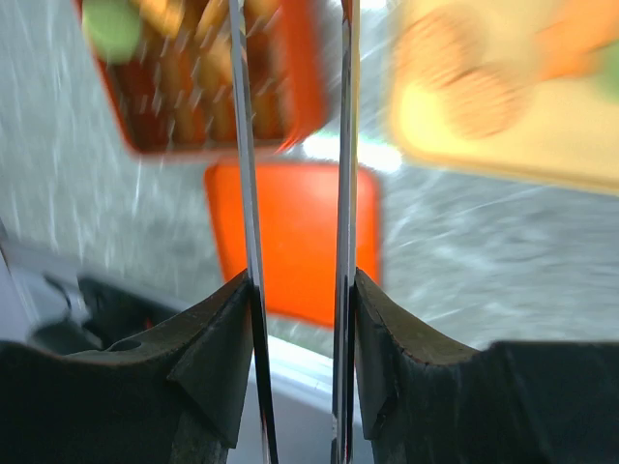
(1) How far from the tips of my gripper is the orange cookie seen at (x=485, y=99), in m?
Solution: Around 0.201 meters
